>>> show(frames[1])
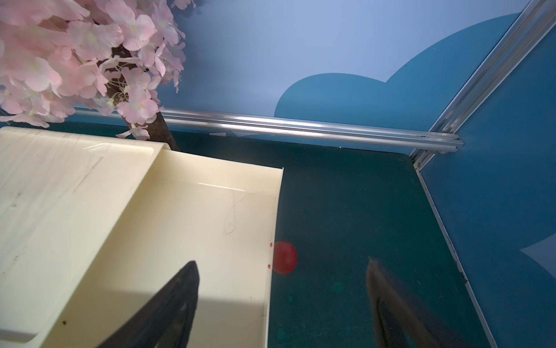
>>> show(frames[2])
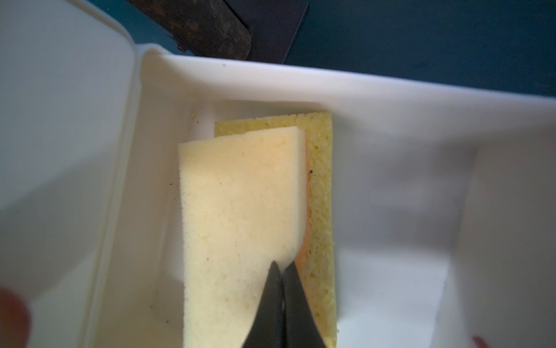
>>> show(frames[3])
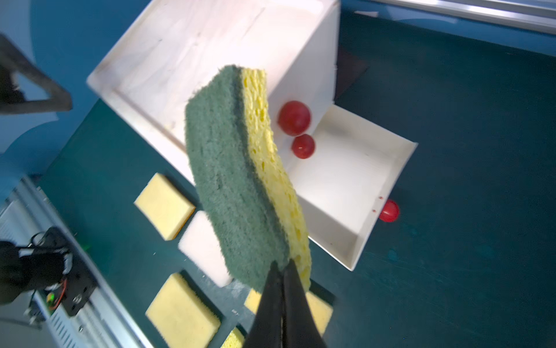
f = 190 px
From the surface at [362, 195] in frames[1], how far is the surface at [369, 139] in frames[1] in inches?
around 5.3 inches
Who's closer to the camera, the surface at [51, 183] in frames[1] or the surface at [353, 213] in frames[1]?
the surface at [51, 183] in frames[1]
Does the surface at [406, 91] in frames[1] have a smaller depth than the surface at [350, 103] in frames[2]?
no
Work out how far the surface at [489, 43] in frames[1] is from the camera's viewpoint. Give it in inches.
around 14.5 inches
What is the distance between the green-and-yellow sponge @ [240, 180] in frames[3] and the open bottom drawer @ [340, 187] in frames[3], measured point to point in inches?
around 11.1 inches
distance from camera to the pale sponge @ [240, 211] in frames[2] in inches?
around 3.9 inches
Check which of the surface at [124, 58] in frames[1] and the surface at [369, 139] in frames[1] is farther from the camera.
the surface at [369, 139] in frames[1]
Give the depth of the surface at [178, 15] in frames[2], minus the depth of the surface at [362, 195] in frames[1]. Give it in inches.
-11.8 inches
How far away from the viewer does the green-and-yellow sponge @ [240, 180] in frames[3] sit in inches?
around 3.6 inches
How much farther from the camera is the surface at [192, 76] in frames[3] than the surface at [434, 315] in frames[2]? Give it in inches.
2.8 inches
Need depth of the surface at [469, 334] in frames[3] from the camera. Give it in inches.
around 9.9 inches
